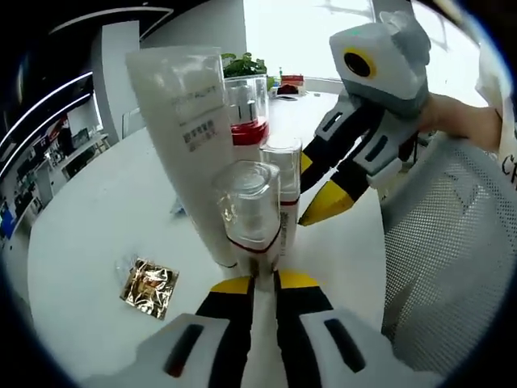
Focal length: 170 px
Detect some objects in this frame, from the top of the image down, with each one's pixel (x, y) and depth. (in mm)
white plastic tube: [179, 90], 57 mm
white plastic tube: [284, 152], 98 mm
white plastic tube: [248, 192], 69 mm
gold foil packet: [149, 287], 139 mm

